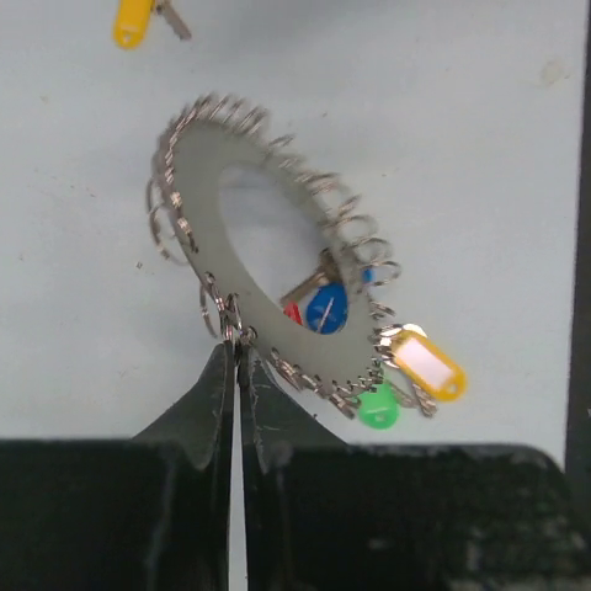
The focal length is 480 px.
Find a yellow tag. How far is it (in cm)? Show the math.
Position in the image: (431, 369)
Opposite edges: (393, 336), (460, 395)
Span in pixels = √((460 - 393)² + (395 - 336)²) = 89 px
True span ≈ 4.8 cm
Distance = focal length · true span / span in pixels = 480 · 4.8 / 89 = 25.9 cm
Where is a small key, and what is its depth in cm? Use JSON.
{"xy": [328, 273], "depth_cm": 27.7}
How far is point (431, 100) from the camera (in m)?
0.27
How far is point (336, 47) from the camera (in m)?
0.28
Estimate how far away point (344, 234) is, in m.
0.28
